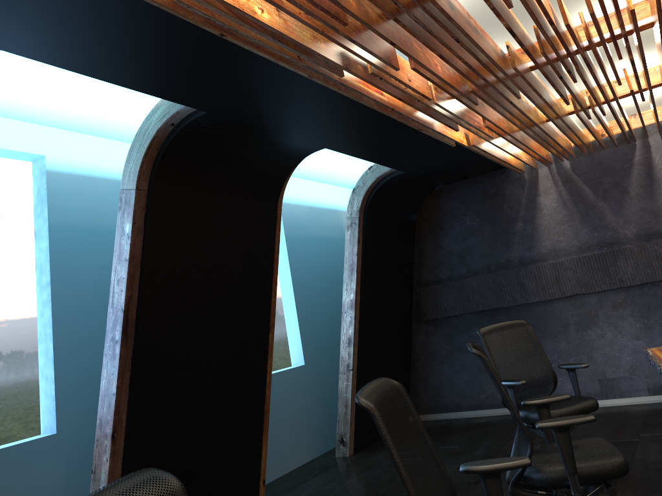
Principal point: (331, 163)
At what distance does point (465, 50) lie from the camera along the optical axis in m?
3.45

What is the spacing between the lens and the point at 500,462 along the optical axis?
7.73 feet

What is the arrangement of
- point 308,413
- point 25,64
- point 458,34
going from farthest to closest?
point 308,413 → point 25,64 → point 458,34

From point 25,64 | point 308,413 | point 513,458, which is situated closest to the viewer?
point 513,458

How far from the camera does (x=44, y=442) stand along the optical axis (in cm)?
420

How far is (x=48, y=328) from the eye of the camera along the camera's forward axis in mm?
4524

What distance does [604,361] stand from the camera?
672 centimetres

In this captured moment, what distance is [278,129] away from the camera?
455 centimetres

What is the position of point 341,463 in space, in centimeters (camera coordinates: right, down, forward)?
(12, 330, 622)

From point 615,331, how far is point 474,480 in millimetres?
2935

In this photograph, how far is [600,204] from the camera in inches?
275

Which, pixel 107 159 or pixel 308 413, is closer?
pixel 107 159

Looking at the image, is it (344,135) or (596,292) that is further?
(596,292)

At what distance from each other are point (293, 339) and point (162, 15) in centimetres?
537

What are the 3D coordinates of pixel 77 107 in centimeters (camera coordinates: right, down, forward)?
(-212, -46, 473)

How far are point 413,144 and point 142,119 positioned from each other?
2597 millimetres

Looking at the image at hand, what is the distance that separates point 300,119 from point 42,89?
6.49 ft

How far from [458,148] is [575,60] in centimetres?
228

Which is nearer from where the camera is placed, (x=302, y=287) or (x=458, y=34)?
(x=458, y=34)

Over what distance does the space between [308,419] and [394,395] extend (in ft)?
16.5

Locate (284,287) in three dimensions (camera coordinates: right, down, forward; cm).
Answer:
(-60, 162, 739)

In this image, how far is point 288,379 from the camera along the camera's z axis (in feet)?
22.1

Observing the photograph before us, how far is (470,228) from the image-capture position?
25.5 feet
